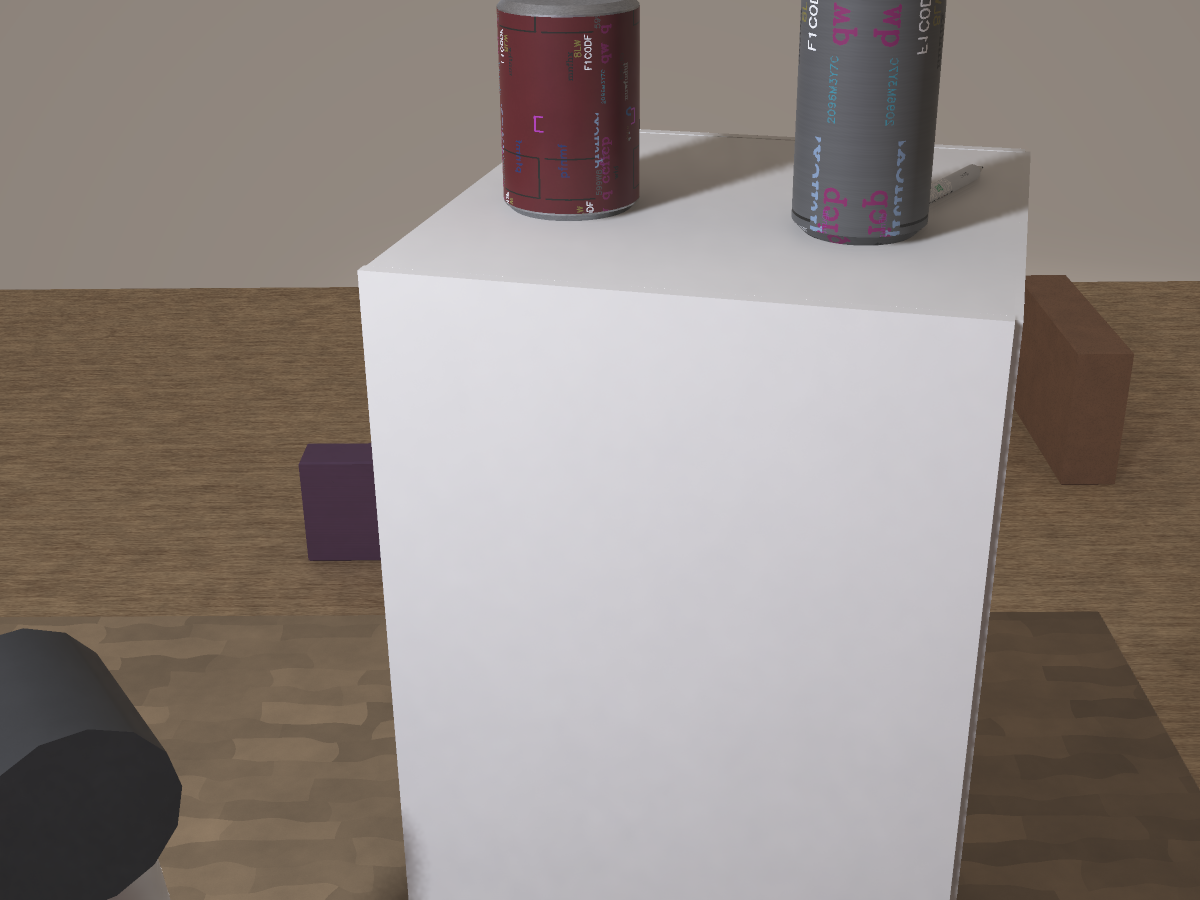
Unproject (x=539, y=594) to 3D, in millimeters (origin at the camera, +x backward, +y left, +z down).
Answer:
(-766, 31, 74)

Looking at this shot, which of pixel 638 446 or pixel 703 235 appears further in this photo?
pixel 703 235

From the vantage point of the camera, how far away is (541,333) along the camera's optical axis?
0.705 metres

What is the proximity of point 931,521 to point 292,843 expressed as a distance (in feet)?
2.233

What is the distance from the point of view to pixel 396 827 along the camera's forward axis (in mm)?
1191

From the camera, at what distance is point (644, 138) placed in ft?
3.143

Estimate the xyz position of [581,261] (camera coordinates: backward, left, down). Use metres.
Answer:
(-0.727, 0.009, -0.091)

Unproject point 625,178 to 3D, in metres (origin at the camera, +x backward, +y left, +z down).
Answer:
(-0.791, -0.013, -0.143)

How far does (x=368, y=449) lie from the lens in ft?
10.724

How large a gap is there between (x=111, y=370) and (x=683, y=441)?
3.938 meters

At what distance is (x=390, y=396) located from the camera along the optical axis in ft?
2.431

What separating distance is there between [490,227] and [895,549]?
0.266m

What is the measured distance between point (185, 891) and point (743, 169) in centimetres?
67.9

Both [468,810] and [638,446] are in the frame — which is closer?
[638,446]

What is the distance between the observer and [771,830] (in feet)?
2.588

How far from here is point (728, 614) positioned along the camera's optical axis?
0.741 m

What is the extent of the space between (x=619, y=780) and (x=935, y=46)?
0.407 meters

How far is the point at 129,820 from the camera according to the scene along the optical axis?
0.712m

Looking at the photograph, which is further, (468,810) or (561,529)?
(468,810)

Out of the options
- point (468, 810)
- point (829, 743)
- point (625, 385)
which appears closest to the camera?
point (625, 385)

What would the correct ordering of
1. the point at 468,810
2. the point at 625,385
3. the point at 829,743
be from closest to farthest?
the point at 625,385 → the point at 829,743 → the point at 468,810

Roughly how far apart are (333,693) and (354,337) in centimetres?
331.4

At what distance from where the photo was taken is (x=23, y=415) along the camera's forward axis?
4.067m
